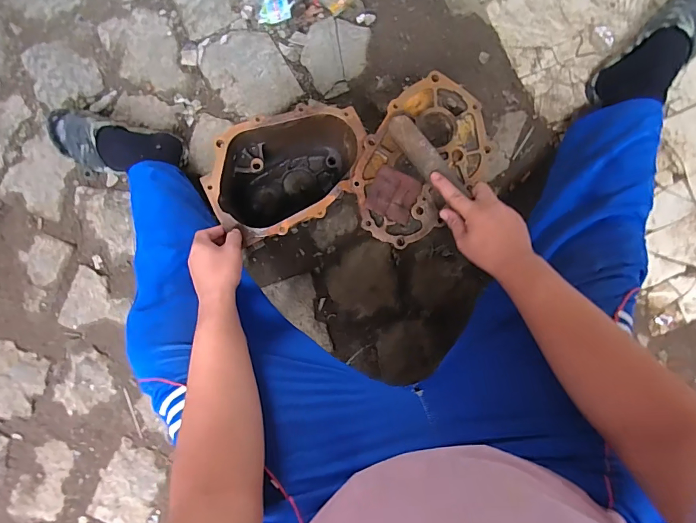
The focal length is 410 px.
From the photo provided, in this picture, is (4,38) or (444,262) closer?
(444,262)

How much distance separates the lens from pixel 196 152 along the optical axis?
93.1cm

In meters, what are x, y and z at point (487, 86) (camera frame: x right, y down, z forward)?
(0.303, -0.381, 0.896)

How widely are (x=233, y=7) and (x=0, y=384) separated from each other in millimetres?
1027

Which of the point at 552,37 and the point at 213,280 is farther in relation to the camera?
the point at 552,37

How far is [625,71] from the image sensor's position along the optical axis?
0.83 m

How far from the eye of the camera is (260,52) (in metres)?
0.94

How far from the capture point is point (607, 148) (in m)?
0.73

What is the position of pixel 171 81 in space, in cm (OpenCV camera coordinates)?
(-42.0, -42.6, 95.1)

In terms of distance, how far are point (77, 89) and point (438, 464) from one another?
110.7 cm

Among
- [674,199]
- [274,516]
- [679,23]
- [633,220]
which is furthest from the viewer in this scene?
[674,199]

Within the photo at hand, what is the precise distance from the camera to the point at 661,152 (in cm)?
89.5

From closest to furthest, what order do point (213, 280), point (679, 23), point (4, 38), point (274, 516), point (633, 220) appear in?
1. point (274, 516)
2. point (213, 280)
3. point (633, 220)
4. point (679, 23)
5. point (4, 38)

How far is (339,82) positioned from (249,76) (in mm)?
214

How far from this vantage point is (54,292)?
0.93 meters

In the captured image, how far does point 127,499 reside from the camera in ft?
2.82

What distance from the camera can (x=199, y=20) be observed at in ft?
3.11

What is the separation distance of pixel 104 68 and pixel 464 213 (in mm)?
937

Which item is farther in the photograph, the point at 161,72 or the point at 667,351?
the point at 161,72

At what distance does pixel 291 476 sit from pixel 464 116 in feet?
1.94

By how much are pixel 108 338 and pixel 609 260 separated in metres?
0.98

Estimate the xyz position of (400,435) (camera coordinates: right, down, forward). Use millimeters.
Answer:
(62, 209, 489)

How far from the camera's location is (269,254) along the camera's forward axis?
906 millimetres
